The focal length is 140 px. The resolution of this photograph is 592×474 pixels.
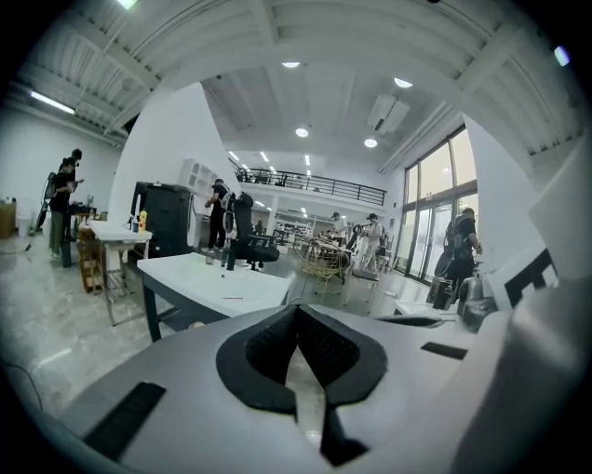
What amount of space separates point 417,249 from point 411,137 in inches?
148.72

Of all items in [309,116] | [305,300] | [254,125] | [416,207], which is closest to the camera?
[305,300]

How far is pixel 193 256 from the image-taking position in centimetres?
77.6

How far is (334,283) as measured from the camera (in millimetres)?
2377

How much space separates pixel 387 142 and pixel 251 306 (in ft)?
23.86

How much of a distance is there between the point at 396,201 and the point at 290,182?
16.200 feet

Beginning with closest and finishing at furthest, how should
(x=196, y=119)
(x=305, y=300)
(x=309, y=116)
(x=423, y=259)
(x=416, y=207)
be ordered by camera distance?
1. (x=305, y=300)
2. (x=196, y=119)
3. (x=423, y=259)
4. (x=416, y=207)
5. (x=309, y=116)

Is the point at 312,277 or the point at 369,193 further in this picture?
the point at 369,193

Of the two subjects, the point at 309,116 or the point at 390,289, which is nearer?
the point at 390,289

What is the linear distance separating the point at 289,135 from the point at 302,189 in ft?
9.49

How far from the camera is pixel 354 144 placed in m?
5.59

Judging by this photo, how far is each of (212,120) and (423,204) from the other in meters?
6.70

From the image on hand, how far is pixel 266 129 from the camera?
6025 millimetres

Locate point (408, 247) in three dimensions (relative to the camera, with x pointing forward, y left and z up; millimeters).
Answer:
(4264, -4017, -374)

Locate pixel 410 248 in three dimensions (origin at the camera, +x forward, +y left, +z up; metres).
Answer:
(4.112, -3.964, -0.395)

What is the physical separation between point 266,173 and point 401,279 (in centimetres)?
744.7

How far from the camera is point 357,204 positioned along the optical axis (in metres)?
5.92

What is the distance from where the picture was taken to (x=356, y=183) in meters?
6.19

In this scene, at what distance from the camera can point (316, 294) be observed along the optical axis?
5.854 feet

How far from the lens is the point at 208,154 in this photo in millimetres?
2920

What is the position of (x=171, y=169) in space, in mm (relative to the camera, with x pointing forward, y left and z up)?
(2096, 2476, 1335)

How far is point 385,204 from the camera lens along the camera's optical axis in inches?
231.06

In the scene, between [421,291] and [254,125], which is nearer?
[421,291]
